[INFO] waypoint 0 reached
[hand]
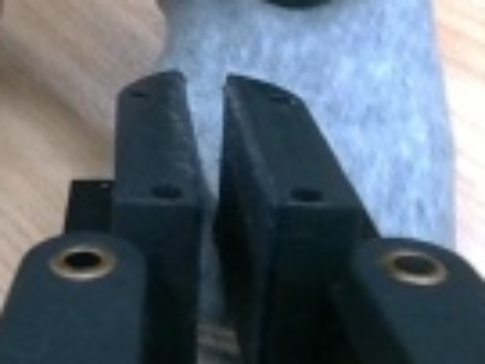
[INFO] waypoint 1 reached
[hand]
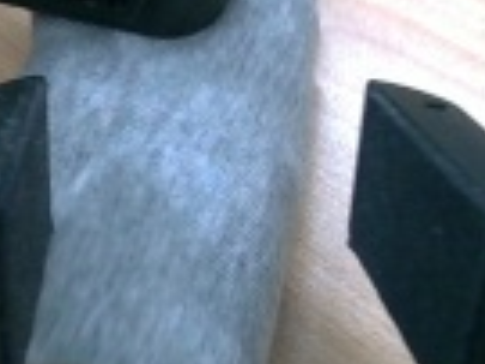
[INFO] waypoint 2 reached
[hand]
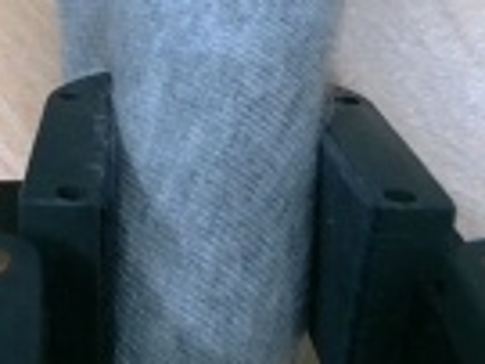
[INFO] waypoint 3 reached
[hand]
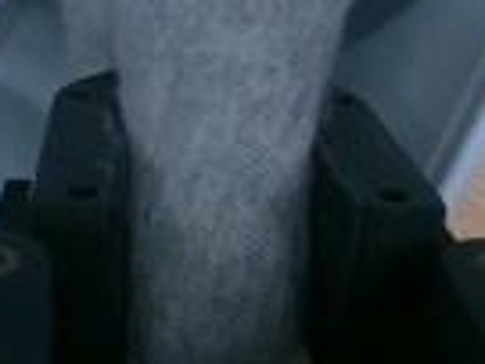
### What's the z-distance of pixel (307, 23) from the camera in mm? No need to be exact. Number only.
84

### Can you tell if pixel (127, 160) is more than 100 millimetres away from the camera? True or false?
false

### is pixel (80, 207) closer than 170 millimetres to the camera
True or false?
true

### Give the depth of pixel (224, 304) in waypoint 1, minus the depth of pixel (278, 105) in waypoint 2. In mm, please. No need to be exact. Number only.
21

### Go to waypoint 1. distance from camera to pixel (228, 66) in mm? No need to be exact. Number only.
127

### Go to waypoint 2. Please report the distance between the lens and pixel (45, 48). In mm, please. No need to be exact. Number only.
144

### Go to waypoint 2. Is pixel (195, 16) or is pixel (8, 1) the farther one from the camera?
pixel (8, 1)

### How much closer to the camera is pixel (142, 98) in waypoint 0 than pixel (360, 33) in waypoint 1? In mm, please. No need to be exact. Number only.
61

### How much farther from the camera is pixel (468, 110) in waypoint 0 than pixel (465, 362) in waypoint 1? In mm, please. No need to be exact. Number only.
79

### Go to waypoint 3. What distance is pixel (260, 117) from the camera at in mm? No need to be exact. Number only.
81

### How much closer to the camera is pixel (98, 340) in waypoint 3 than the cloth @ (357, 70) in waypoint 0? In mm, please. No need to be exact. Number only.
30

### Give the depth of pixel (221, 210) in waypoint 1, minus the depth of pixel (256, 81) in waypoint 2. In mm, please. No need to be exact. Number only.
34

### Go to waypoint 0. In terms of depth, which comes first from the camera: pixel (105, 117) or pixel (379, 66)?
pixel (379, 66)

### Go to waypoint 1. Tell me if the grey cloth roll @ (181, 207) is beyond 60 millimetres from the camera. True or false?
true

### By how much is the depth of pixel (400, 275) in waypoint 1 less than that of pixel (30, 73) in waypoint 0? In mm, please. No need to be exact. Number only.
72

